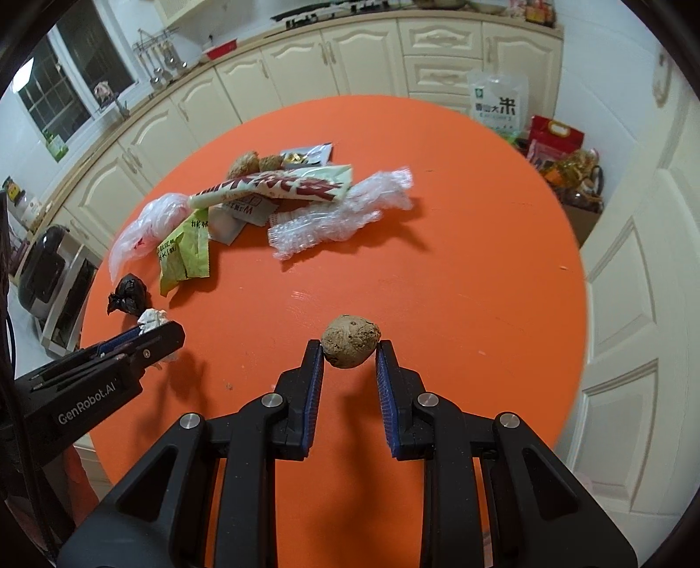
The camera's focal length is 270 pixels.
What is the depth value of the spot at pixel (315, 148) in cm? Digits only.
26.5
Depth of the spot at pixel (149, 269) from the viewer in cm? Digits only.
23.9
Seen from the camera, which is farther off, the spot at pixel (265, 223) or the spot at pixel (379, 258)?
spot at pixel (265, 223)
Could you tell me how far apart the spot at pixel (345, 282) and the spot at pixel (265, 223) really are in cm? Digits only.
9.8
Depth of the spot at pixel (220, 391) from the viewer in cm? Digits only.
15.5
What's the camera's distance to the spot at pixel (345, 282) in cm? Digits only.
17.8
Using depth, how far is the spot at pixel (315, 148) from the spot at pixel (151, 343) in cm? Digits only.
24.2
